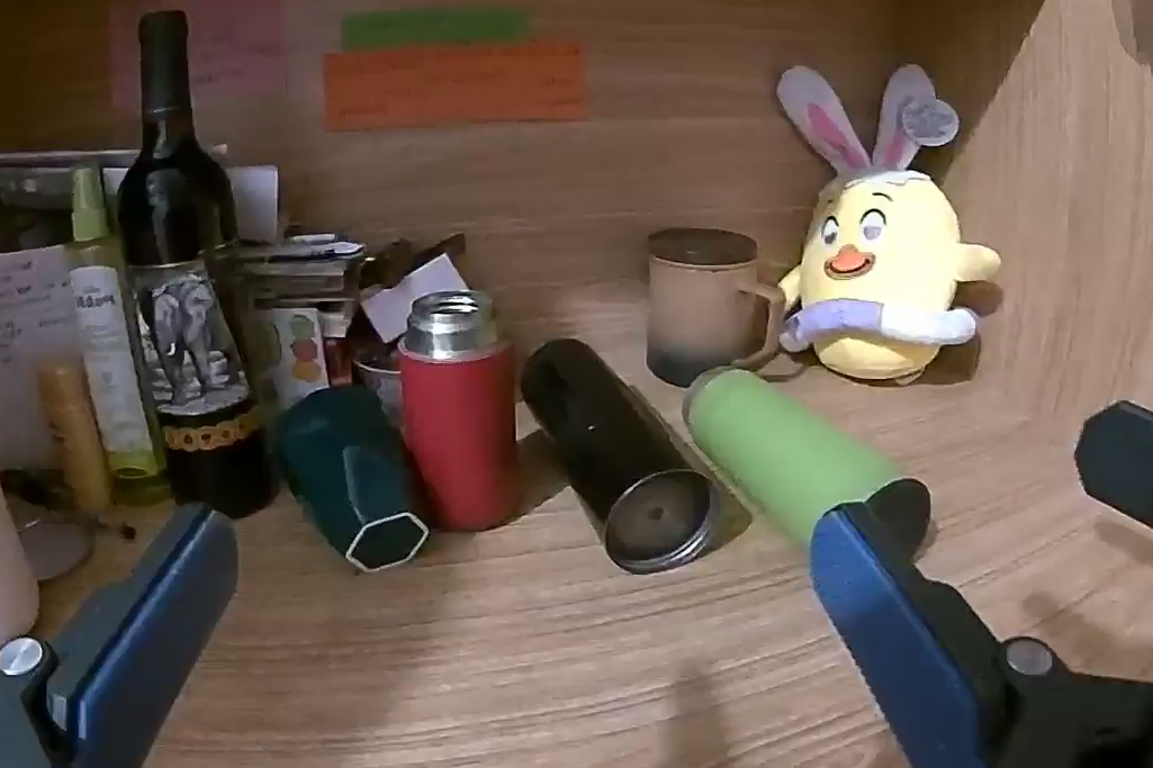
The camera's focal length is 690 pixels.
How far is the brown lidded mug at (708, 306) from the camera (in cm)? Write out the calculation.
Real size ≈ 9.9 cm
Opposite edges: (646, 307), (769, 306)
Apparent size = sqrt((769 - 646)^2 + (307 - 306)^2) = 123 px
Depth = focal length * real size / apparent size = 690 * 9.9 / 123 = 55.5 cm
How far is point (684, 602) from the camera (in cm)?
31.2
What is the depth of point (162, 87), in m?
0.321
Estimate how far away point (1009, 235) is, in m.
0.467
